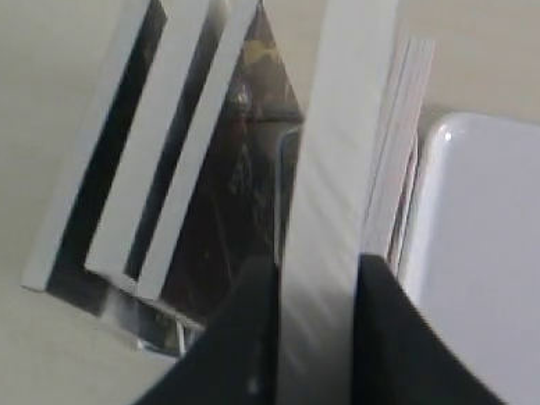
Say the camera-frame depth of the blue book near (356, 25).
Approximately 10.3cm.
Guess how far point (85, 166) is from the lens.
Approximately 31.7cm.
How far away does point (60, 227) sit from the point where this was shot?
Approximately 30.7cm.
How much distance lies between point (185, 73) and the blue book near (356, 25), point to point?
Approximately 21.3cm.
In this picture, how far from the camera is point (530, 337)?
Approximately 46.5cm.
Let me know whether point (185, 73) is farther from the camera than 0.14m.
Yes.
